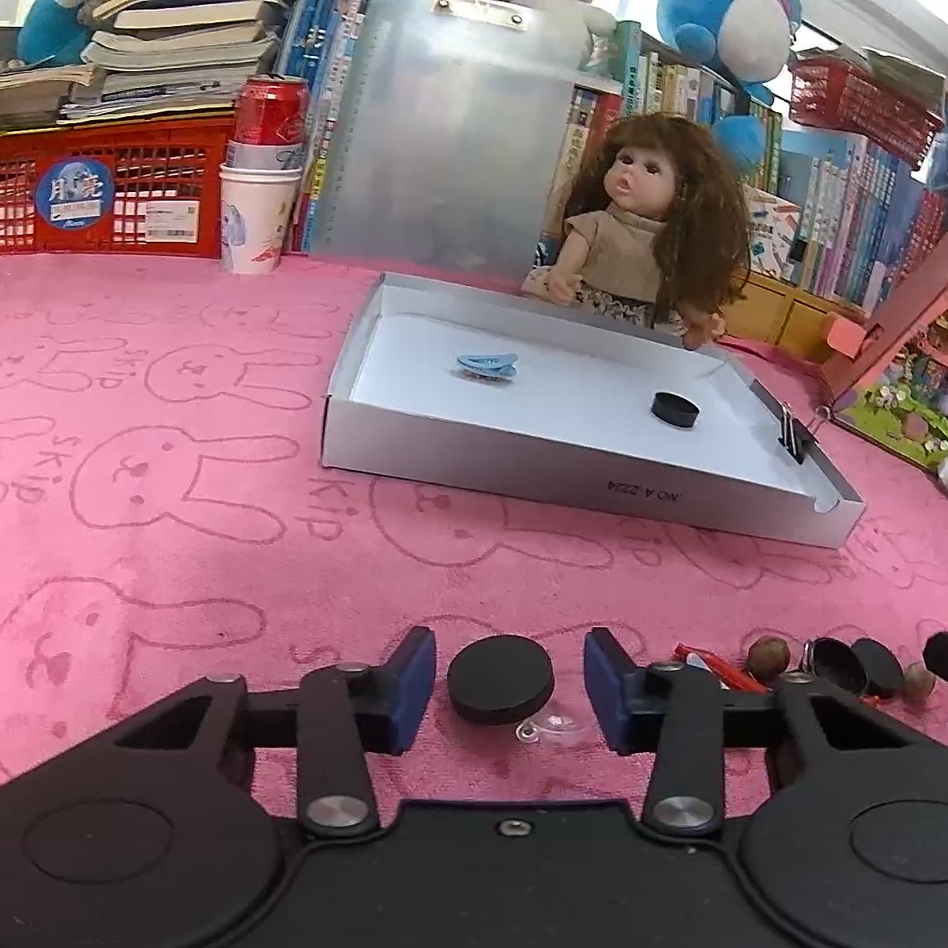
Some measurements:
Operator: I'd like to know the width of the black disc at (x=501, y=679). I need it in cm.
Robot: Around 3.3 centimeters, I'd say.
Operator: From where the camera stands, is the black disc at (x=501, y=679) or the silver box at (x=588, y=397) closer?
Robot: The black disc is the nearer one.
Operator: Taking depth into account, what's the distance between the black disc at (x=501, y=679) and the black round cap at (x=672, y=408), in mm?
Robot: Best guess: 274 millimeters.
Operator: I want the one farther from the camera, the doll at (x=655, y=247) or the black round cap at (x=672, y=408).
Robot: Farther: the doll
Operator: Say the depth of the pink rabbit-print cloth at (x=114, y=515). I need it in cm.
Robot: 19.9 centimeters or so.
